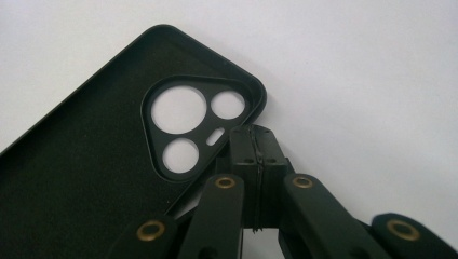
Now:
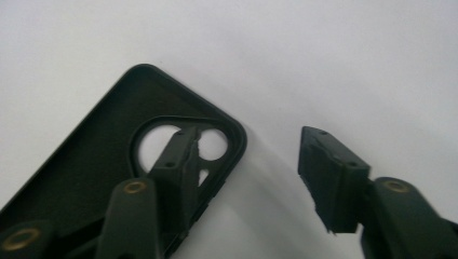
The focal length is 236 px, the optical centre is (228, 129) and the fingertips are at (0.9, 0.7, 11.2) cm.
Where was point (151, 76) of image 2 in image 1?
[171, 36]
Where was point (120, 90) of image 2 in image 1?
[137, 48]
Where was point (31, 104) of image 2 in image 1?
[42, 62]
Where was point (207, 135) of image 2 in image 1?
[224, 96]
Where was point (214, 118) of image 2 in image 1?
[233, 78]
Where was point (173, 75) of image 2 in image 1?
[192, 36]
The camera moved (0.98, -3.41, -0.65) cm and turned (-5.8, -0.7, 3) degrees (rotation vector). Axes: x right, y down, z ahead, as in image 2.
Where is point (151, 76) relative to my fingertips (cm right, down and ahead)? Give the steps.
Same point in image 1: (171, 36)
Lens distortion: small
Corrected for the turn = (171, 36) rotated by (5.8, 0.7, -3) degrees = (166, 11)
Disparity in y = 11 - 76 = -65 px
Pixels from centre = 11 - 129 = -118 px
Depth = (focal length * move down - pixels from centre * move ahead) / disparity = (236 * (-3.41) - (-118) * (-0.65)) / (-65) = (-804.76 - 76.7) / (-65) = -881.46 / (-65) = 13.6 cm
Right of the camera = (x - centre x) * depth / focal length = (151 - 228) * 13.6 / 236 = -4.4 cm
Down from the camera = (y - centre y) * depth / focal length = (76 - 129) * 13.6 / 236 = -3.1 cm
From the fingertips = (right, down, depth) - fingertips = (-4.4, -3.1, 13.6) - (0.9, 0.7, 11.2) = (-5.3, -3.8, 2.4) cm
If I closed now, would that point be between the fingertips? no
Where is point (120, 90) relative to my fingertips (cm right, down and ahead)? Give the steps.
Same point in image 1: (137, 48)
Lens distortion: small
Corrected for the turn = (137, 48) rotated by (5.8, 0.7, -3) degrees = (132, 26)
Disparity in y = 26 - 90 = -64 px
Pixels from centre = 26 - 129 = -103 px
Depth = (focal length * move down - pixels from centre * move ahead) / disparity = (236 * (-3.41) - (-103) * (-0.65)) / (-64) = (-804.76 - 66.95) / (-64) = -871.71 / (-64) = 13.6 cm
Right of the camera = (x - centre x) * depth / focal length = (120 - 228) * 13.6 / 236 = -6.2 cm
Down from the camera = (y - centre y) * depth / focal length = (90 - 129) * 13.6 / 236 = -2.2 cm
From the fingertips = (right, down, depth) - fingertips = (-6.2, -2.2, 13.6) - (0.9, 0.7, 11.2) = (-7.1, -2.9, 2.4) cm
If I closed now, would that point be between the fingertips? no
